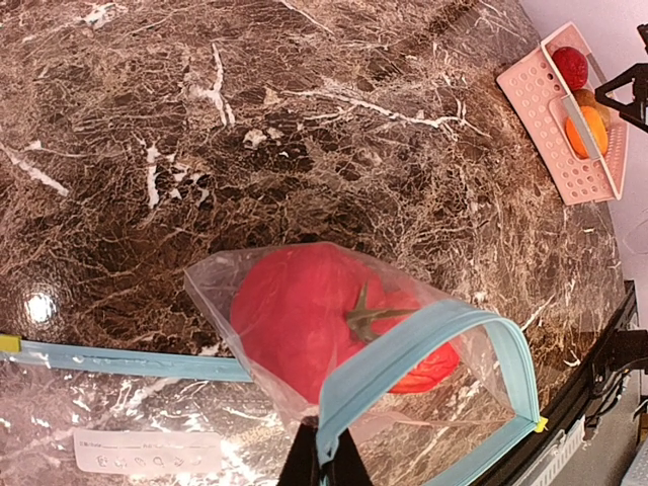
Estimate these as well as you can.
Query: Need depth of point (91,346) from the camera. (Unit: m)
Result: 0.158 metres.
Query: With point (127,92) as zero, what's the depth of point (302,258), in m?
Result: -0.037 metres.
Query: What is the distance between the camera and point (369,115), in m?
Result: 0.259 metres.
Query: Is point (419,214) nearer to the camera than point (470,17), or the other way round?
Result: Point (419,214).
